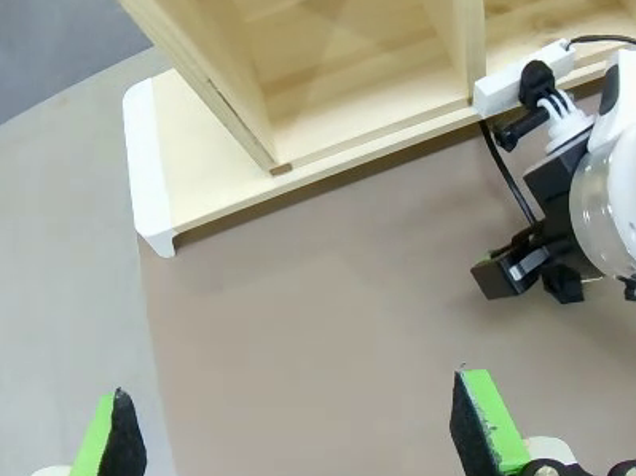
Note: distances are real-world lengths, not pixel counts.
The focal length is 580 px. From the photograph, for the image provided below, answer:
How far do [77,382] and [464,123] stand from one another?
128.7 centimetres

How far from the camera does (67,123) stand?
1.724 m

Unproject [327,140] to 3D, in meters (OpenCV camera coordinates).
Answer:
(0.009, -0.087, 0.514)

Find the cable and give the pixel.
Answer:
(498, 158)

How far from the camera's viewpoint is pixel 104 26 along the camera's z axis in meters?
1.834

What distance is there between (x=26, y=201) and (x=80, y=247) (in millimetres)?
311

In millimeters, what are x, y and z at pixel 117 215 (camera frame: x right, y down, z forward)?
(-560, -60, 1545)

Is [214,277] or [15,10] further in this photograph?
[15,10]

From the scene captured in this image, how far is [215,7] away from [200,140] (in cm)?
14.8

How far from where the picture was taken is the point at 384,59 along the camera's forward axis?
20.69 inches

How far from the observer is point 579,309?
0.471 metres

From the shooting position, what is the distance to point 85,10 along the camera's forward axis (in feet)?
6.232

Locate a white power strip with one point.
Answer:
(498, 91)

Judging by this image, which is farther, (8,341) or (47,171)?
(47,171)

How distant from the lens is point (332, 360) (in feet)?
1.697

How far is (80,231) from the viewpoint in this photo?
1.566 metres

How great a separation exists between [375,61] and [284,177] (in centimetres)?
14.0

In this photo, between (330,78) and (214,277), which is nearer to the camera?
(330,78)

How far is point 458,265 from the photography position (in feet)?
1.687
